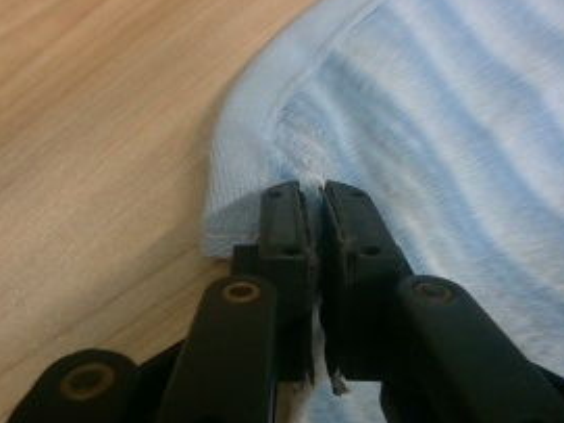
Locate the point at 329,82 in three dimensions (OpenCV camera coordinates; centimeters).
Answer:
(1.2, -3.1, 10.9)

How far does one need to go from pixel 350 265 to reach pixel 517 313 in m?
0.061

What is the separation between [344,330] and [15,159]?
0.307ft

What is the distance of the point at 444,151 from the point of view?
0.120 meters

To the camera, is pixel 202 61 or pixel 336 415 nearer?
pixel 336 415

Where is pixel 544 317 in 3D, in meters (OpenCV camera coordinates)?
(0.066, 0.027, 0.115)

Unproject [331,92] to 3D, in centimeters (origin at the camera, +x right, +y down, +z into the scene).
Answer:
(1.2, -2.9, 10.9)

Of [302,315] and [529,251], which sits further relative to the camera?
[529,251]

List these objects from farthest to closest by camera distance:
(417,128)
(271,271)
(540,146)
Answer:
1. (540,146)
2. (417,128)
3. (271,271)

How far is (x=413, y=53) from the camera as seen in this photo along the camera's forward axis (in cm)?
12.9

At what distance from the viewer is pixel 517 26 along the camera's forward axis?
135 millimetres

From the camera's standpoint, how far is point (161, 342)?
0.364ft

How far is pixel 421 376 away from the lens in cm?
6.3

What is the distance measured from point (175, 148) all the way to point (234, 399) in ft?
0.260

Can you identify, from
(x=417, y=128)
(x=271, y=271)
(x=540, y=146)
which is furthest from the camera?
(x=540, y=146)

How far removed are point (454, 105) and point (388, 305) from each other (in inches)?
2.98

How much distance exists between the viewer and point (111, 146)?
0.117m

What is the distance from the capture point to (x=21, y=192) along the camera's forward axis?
113 mm

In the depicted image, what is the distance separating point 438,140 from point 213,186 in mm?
59

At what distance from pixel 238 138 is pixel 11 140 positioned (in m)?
0.062

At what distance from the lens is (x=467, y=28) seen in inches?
5.26

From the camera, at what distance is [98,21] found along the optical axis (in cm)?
12.2

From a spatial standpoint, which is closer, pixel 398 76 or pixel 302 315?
pixel 302 315
